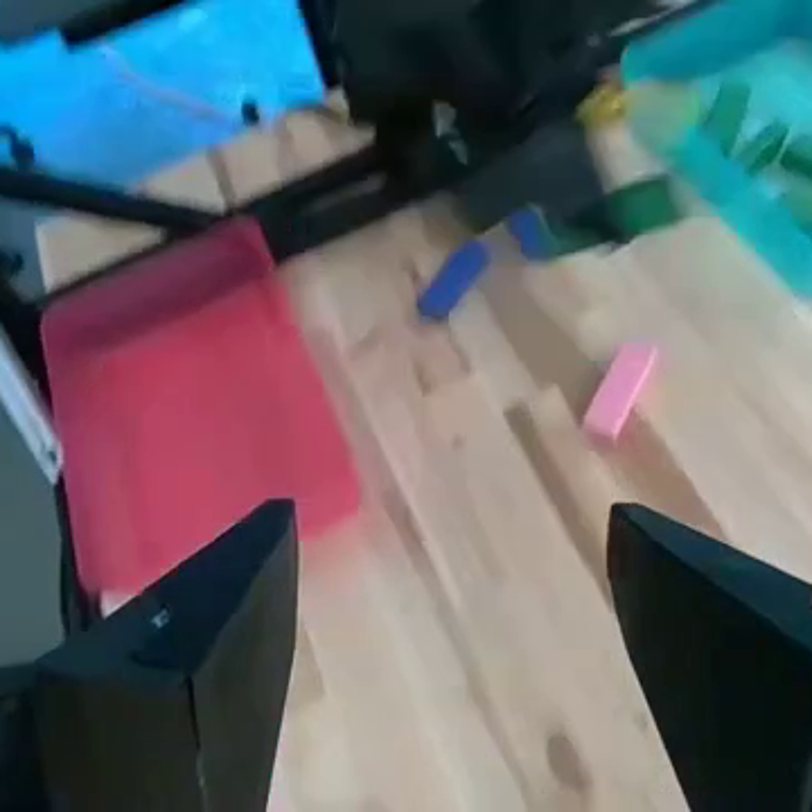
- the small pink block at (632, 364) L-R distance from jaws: 15 cm to the right
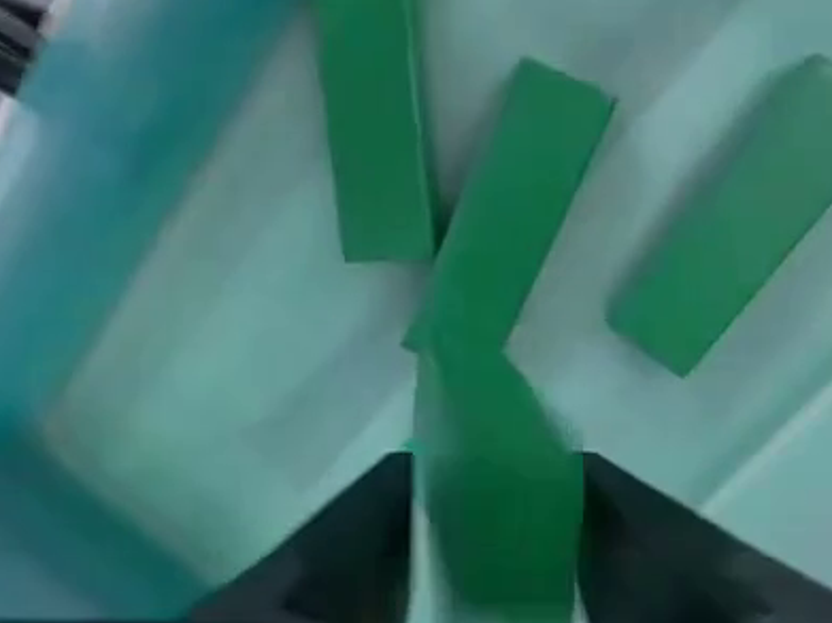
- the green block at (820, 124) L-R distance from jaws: 7 cm to the right
